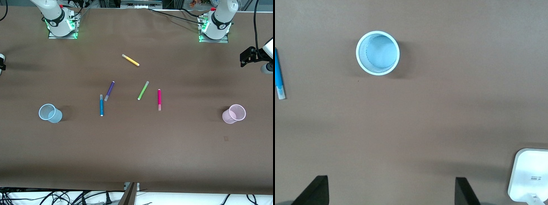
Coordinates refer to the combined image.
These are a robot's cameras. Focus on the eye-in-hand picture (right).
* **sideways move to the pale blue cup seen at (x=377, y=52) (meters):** 0.06 to the left
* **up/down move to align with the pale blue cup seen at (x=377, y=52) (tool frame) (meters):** 0.14 up
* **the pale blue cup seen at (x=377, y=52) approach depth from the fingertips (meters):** 0.39
